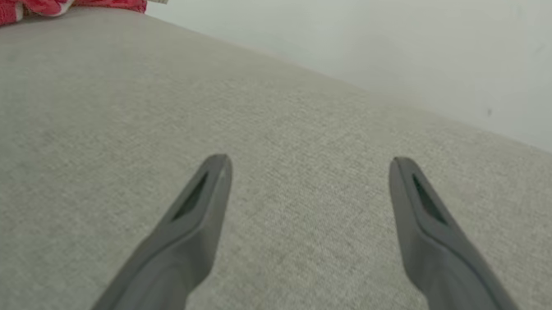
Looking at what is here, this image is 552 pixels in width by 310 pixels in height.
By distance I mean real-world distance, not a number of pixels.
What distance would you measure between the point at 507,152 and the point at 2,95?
333 mm

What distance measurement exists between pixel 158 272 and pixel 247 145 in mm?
161

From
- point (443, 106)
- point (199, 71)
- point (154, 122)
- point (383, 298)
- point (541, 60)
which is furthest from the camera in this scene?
point (443, 106)

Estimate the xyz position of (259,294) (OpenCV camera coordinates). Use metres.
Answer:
(-0.006, 0.051, 0.158)

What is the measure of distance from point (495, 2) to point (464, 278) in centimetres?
45.6

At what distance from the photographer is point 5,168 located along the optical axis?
0.213m

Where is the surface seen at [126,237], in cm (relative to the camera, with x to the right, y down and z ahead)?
(-6.1, 3.4, 17.8)

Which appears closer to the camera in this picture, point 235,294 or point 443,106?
point 235,294

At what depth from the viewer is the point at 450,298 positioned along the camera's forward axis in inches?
2.76

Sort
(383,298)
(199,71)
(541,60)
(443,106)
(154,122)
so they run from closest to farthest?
1. (383,298)
2. (154,122)
3. (199,71)
4. (541,60)
5. (443,106)

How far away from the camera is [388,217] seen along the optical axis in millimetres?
194

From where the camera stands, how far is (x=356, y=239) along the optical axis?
181 millimetres

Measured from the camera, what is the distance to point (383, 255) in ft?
0.574

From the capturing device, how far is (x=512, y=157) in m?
0.249

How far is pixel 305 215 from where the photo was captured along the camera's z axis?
0.630 ft

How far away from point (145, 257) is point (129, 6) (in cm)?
46.0

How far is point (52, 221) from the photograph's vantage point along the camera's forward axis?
0.607 feet

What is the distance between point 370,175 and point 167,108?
0.138 metres

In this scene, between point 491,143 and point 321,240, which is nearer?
point 321,240

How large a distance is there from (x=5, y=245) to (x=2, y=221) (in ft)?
0.051

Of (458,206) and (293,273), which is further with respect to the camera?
(458,206)

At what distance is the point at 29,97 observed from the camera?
0.906 ft

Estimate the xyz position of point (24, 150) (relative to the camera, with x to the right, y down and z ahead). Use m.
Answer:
(-0.133, -0.003, 0.226)
